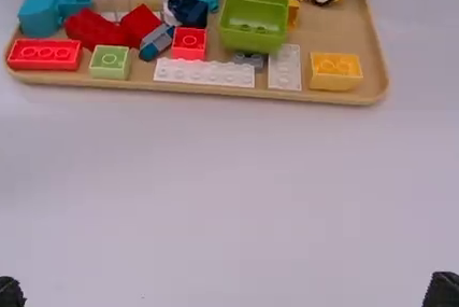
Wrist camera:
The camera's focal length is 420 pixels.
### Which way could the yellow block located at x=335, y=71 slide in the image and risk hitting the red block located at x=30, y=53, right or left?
Left.

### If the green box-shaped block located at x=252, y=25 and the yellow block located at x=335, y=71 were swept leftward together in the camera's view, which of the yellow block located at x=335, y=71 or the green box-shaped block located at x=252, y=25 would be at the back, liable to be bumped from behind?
The yellow block.

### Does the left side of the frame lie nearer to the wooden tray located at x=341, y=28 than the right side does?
No.

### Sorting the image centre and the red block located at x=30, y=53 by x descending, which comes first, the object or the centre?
The centre.

